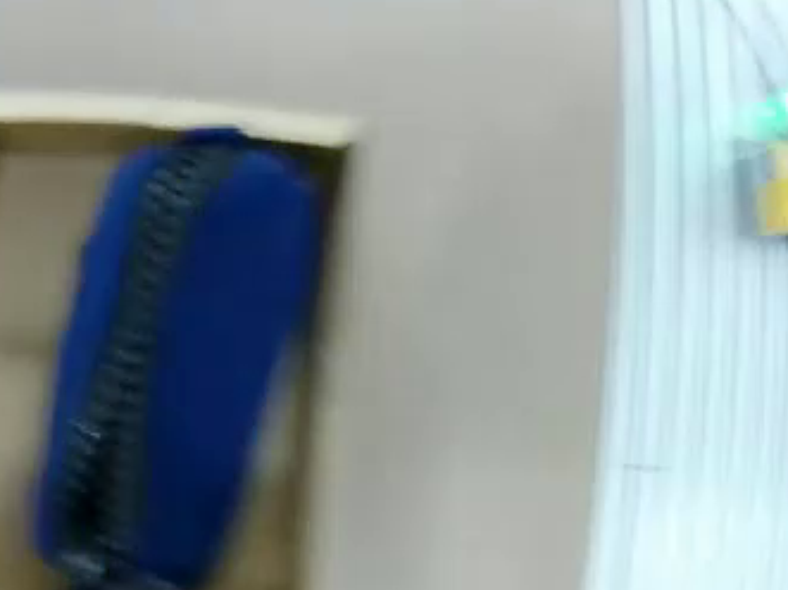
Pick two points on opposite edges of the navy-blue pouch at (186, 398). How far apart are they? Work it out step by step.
True size ≈ 9.7 cm
Edge pixels: (60, 354), (257, 423)
Size in pixels = √((257 - 60)² + (423 - 354)²) = 209 px
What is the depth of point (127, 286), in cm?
34.3
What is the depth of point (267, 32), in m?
0.46
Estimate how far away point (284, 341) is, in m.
0.40
